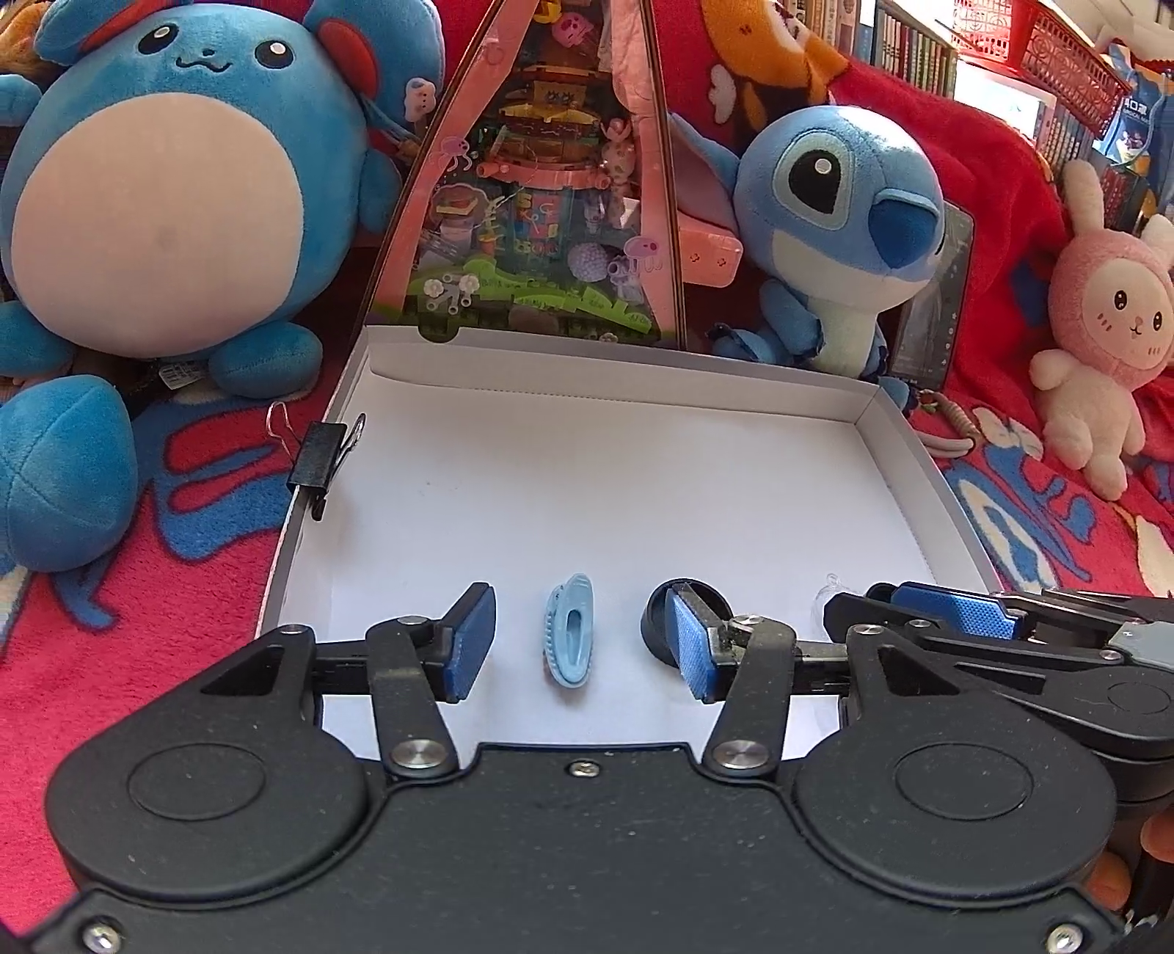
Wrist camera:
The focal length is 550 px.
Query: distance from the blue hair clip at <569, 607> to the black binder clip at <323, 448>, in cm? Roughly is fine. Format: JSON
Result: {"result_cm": 10}
